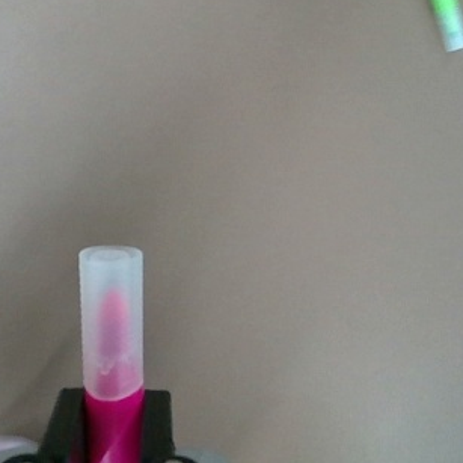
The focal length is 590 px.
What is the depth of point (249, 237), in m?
0.44
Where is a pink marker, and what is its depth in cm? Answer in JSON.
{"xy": [112, 355], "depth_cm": 14.4}
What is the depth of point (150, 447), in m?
0.13
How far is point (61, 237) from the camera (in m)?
0.39
